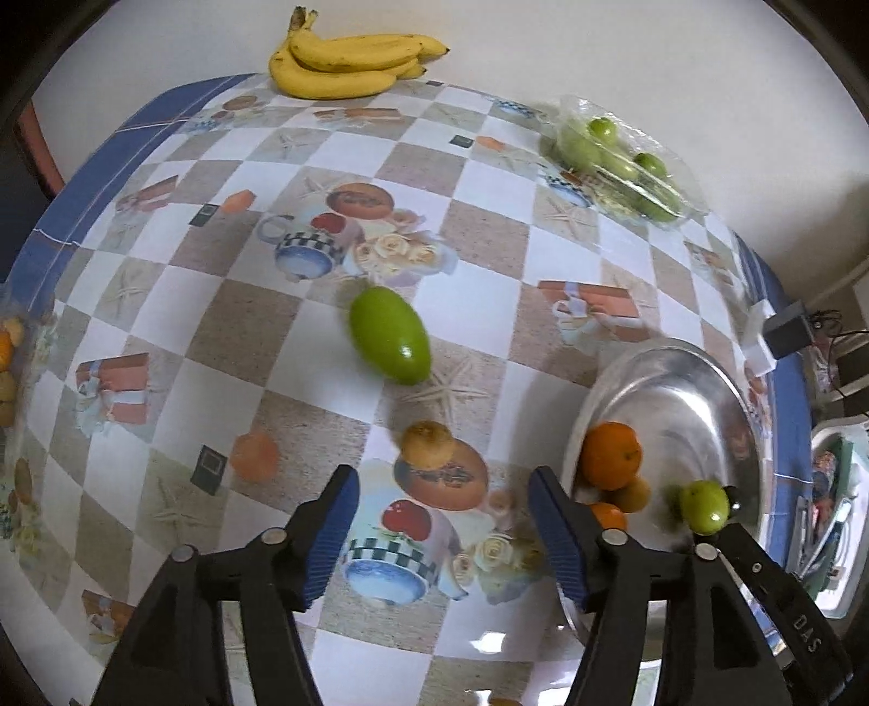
Q1. Poking the small tan fruit at (427, 442) so it drifts away from the orange at (611, 456): right or left side, as the camera sees it?
A1. right

Q2. Would a gripper entering from the right border of the photo reach the steel bowl at (686, 413) sooner than one entering from the left border?
A2. yes

Q3. If this image were shown on a transparent display and viewed from its front, is the orange at (611, 456) to the left or right of the small tan fruit at (427, 442)?
A3. right

Q4. Suppose you stand behind the camera facing the same way. Which shoulder, right or left, is the steel bowl at (686, 413) farther from?
A4. left

